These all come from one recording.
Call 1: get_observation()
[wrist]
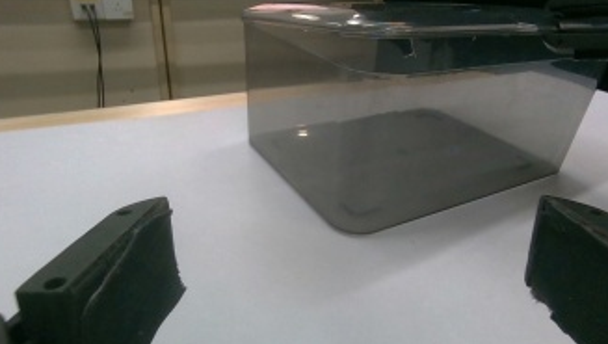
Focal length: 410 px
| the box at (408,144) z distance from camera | 22.1 cm |
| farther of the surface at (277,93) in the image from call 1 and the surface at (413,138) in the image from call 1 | The surface at (277,93) in the image from call 1 |
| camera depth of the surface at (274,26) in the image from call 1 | 25.7 cm |
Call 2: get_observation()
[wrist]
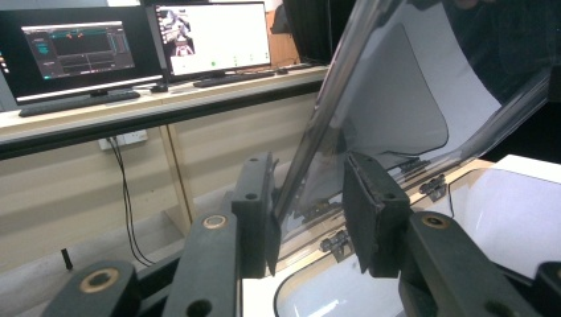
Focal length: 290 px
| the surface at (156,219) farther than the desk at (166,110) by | 70.7 cm |
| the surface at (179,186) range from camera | 131.7 cm |
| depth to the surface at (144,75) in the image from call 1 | 141.0 cm |
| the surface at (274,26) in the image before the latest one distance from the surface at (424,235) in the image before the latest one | 16.0 cm |
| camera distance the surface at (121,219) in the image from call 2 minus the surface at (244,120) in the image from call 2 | -24.6 cm |
